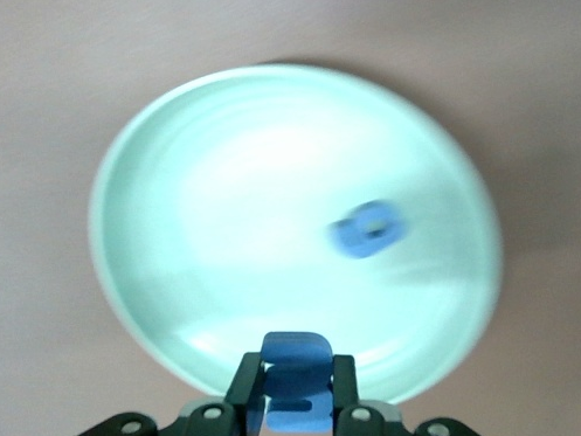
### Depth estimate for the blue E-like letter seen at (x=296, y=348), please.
around 14.6 centimetres

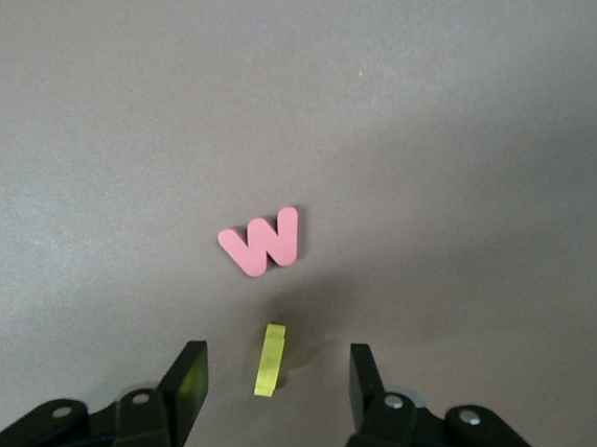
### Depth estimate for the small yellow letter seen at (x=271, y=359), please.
around 17.1 centimetres

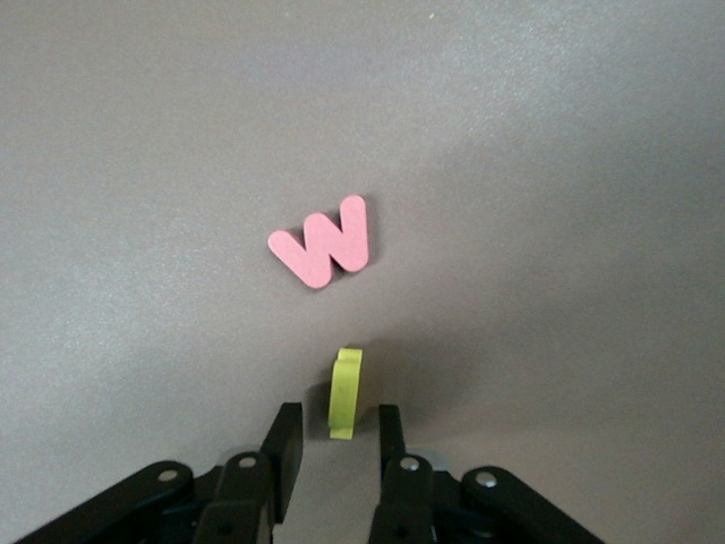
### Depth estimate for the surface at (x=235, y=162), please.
around 15.5 centimetres

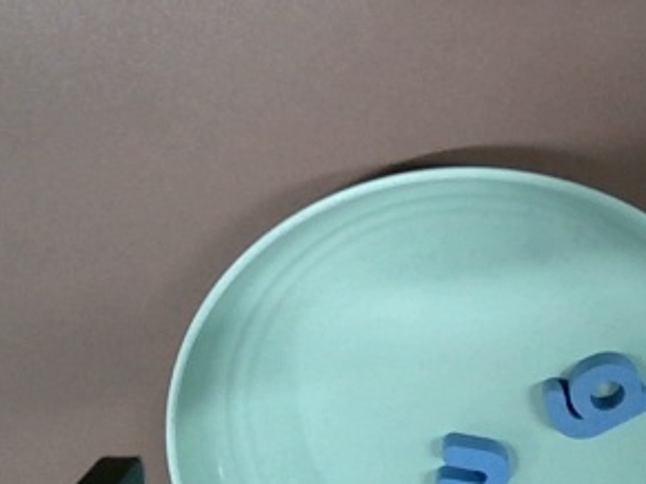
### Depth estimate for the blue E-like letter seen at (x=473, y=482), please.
around 30.1 centimetres

